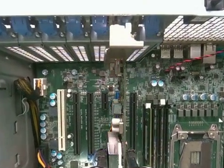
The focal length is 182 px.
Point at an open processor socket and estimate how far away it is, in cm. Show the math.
Position in the image: (194, 155)
Edge pixels: (169, 154), (220, 154)
Size in the image = 220 − 169 = 51 px
True size ≈ 7.8 cm
Depth = focal length × true size / size in the image = 182 × 7.8 / 51 = 27.8 cm
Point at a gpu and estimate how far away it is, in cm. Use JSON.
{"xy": [115, 157], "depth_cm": 13.8}
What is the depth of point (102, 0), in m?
0.111
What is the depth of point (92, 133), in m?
0.263
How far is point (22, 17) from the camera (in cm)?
13.5
